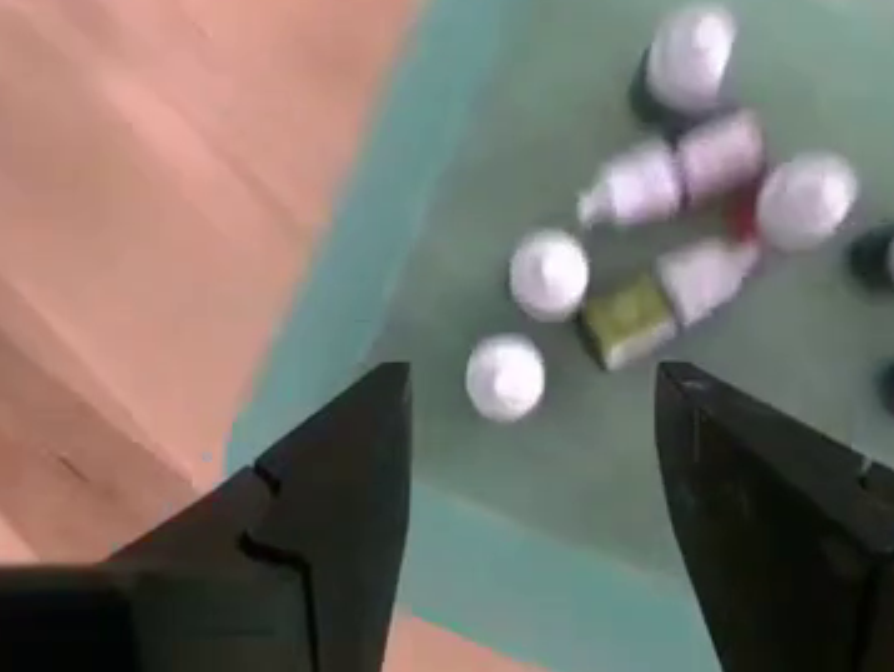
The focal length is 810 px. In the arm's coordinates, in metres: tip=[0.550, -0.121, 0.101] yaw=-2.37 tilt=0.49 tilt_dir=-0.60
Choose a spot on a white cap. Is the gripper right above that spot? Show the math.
White cap: pixel (505, 378)
Going straight down, the gripper lands at: (542, 375)
Error right in the image ≈ -0.009 m
Error up in the image ≈ -0.001 m
Image right, in the arm's axes = (cos(yaw), sin(yaw)) = (cos(-2.37), sin(-2.37)) = (-0.717, -0.697)
Image up, in the arm's axes = (-sin(yaw), cos(yaw)) = (0.697, -0.717)
Move = error right · image right + error up · image up = -0.009 · (-0.717, -0.697) + (-0.001) · (0.697, -0.717) = (0.006, 0.007) m
Target = tip + move = (0.550, -0.121) + (0.006, 0.007) = (0.556, -0.114) m
Length of the move = √(0.006² + 0.007²) = 0.009 m
Lined up (within 0.02 m)? 0.009 < 0.02, so yes
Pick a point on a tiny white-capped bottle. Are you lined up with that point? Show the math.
Tiny white-capped bottle: pixel (548, 268)
Going straight down, the gripper lands at: (542, 375)
Error right in the image ≈ 0.001 m
Error up in the image ≈ 0.025 m
Image right, in the arm's axes = (cos(yaw), sin(yaw)) = (cos(-2.37), sin(-2.37)) = (-0.717, -0.697)
Image up, in the arm's axes = (-sin(yaw), cos(yaw)) = (0.697, -0.717)
Move = error right · image right + error up · image up = 0.001 · (-0.717, -0.697) + 0.025 · (0.697, -0.717) = (0.017, -0.019) m
Target = tip + move = (0.550, -0.121) + (0.017, -0.019) = (0.567, -0.140) m
Length of the move = √(0.017² + (-0.019)²) = 0.025 m
Lined up (within 0.02 m)? 0.025 ≥ 0.02, so no
